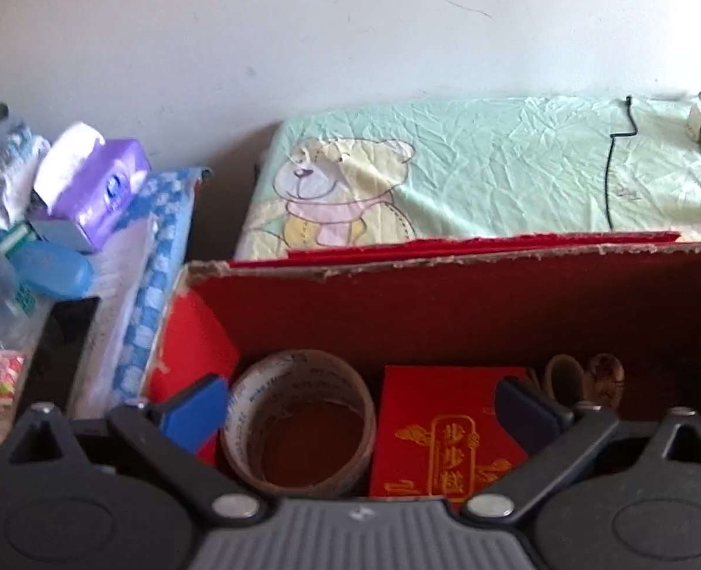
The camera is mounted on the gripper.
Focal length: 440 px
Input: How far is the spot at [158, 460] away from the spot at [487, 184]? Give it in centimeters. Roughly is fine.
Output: 41cm.
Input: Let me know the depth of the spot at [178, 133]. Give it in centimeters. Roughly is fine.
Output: 58cm.
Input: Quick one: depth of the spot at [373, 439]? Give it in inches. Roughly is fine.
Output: 8in.
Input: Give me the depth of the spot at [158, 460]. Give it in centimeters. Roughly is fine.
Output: 7cm.
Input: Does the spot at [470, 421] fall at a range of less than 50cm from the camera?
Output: Yes.
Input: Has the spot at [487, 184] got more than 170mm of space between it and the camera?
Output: Yes.
